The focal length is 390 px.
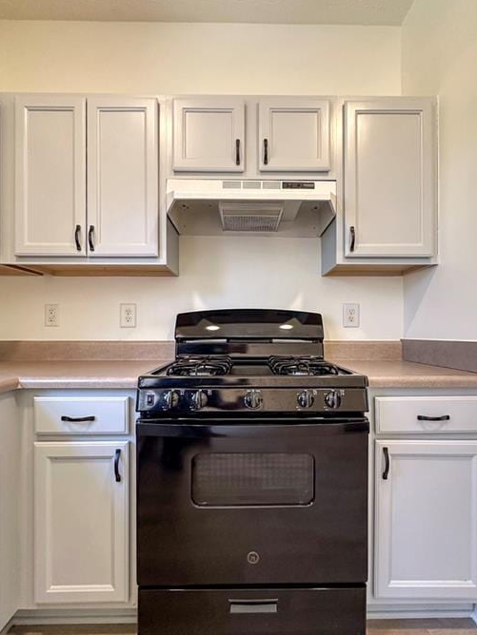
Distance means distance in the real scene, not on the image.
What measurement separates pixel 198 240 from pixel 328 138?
30.6 inches

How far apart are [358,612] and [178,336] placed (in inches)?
51.2

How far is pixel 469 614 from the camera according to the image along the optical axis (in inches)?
56.4

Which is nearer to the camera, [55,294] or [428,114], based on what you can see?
[428,114]

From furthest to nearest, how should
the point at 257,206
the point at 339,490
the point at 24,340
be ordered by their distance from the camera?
the point at 24,340 → the point at 257,206 → the point at 339,490

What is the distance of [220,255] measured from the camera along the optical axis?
2.04m

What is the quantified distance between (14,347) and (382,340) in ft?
6.16

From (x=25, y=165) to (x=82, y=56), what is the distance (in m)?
0.75

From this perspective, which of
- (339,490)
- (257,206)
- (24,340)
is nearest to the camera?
(339,490)

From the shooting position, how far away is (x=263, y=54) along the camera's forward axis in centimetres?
206

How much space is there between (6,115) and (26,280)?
749 mm

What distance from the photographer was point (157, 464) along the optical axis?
128 centimetres

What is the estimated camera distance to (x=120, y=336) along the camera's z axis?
2020 mm

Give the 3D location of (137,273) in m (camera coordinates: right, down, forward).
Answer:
(-0.50, -0.22, 1.98)

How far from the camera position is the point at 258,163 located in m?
1.75

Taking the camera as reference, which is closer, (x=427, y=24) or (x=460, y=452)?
(x=460, y=452)

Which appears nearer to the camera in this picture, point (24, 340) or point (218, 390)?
point (218, 390)

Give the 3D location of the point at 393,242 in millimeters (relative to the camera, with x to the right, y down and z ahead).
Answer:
(690, -331, 1737)

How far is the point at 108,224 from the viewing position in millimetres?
1736

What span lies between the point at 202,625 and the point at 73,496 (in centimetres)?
61

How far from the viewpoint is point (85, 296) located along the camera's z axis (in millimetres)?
2034

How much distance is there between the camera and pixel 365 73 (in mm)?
2060

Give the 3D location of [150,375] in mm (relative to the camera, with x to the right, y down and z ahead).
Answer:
(-297, 200, 1331)
